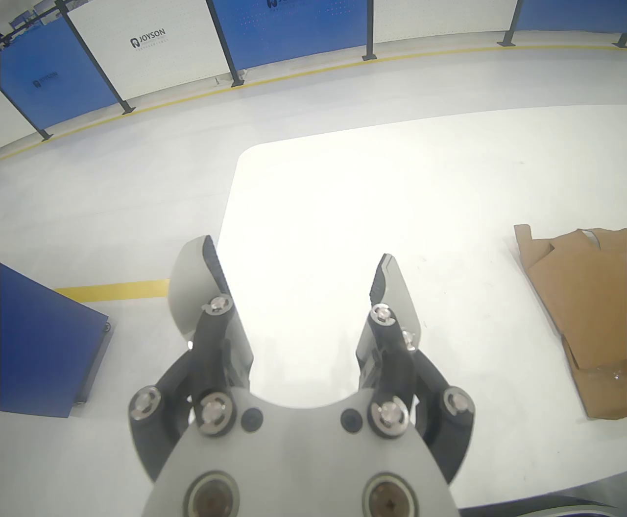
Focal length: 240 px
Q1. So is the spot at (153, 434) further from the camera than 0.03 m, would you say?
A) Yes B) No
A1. A

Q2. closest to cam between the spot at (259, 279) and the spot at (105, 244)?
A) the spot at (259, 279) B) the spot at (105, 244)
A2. A

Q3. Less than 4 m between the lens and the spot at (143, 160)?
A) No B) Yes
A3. B

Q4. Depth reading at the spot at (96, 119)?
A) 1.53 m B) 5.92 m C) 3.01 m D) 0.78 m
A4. C

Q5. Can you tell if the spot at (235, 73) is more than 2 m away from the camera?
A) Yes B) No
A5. A

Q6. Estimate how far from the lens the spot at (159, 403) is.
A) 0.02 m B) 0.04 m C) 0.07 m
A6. C

